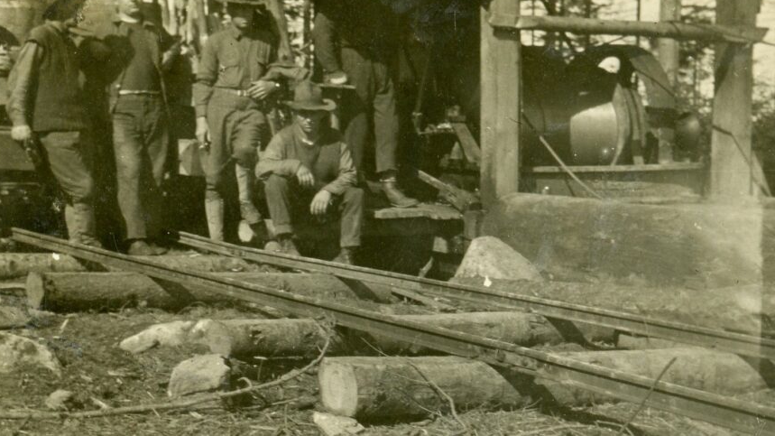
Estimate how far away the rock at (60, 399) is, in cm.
466.4
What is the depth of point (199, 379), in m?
4.852
